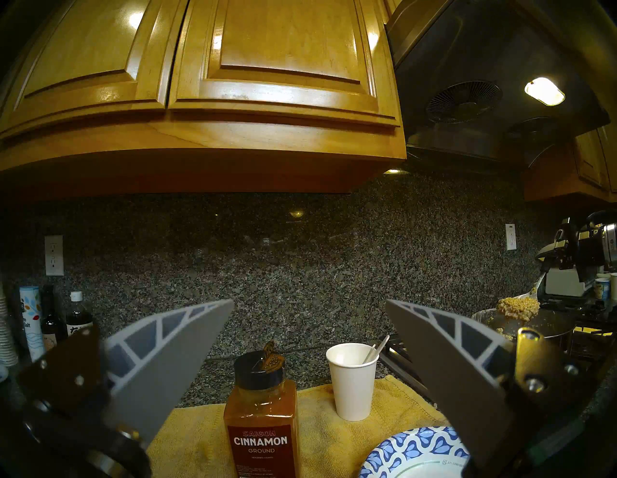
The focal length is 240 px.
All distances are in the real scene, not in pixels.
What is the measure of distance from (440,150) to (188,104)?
774 millimetres

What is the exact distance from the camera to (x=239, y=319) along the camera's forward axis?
24.47 inches

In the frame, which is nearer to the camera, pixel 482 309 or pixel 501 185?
pixel 482 309

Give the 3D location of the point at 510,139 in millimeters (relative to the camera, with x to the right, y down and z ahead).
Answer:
(757, -373, 738)

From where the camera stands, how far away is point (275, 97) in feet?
1.214

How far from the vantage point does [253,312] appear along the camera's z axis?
2.074 feet

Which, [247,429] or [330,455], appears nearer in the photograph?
[247,429]

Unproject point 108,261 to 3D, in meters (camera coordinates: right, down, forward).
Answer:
(-0.527, 0.056, 0.548)

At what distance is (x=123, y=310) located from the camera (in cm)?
55.0

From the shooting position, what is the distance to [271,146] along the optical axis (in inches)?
15.24

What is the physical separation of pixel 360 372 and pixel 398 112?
1.533 ft

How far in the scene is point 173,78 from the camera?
0.332 metres

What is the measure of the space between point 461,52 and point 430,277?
65.0 centimetres

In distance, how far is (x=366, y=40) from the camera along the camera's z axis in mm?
419

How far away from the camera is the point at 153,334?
0.072 meters

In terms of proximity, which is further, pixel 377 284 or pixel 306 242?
pixel 377 284

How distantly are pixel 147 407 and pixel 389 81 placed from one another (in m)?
0.561

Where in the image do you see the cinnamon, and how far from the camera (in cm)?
(260,417), 21.2 cm
